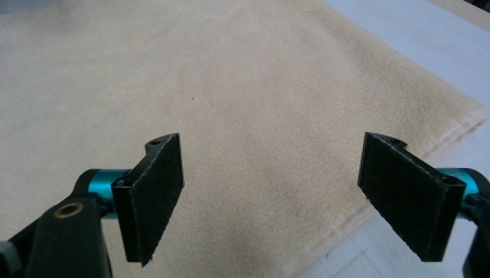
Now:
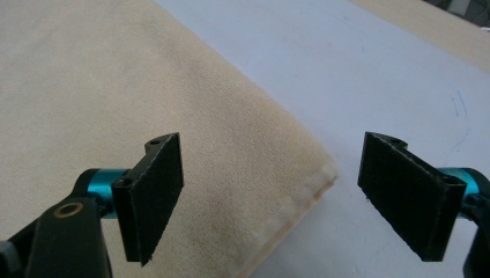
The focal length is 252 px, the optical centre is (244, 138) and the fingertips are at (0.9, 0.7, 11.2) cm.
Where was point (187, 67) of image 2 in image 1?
[354, 44]
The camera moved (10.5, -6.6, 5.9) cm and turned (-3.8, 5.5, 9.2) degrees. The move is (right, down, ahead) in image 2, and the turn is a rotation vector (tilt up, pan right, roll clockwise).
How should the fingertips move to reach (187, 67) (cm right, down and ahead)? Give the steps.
Match in image 1: (354, 44)
Lens distortion: small
With the camera's turn undone = (354, 44) rotated by (3.8, -5.5, -9.2) degrees = (312, 13)
Shift in x = 312 − 187 = 125 px
Pixels from centre = 312 − 244 = 68 px
Depth = (focal length × move right − pixels from centre × move ahead) / shift = (252 × 10.5 − 68 × 5.9) / 125 = (2646 − 401.2) / 125 = 2244.8 / 125 = 18.0 cm
Right of the camera = (x − centre x) × depth / focal length = (187 − 244) × 18.0 / 252 = -4.1 cm
Down from the camera = (y − centre y) × depth / focal length = (67 − 138) × 18.0 / 252 = -5.1 cm
From the fingertips = (right, down, depth) − fingertips = (-4.1, -5.1, 18.0) − (0.9, 0.7, 11.2) = (-5.0, -5.8, 6.8) cm
If I closed now, would that point be between the fingertips? no
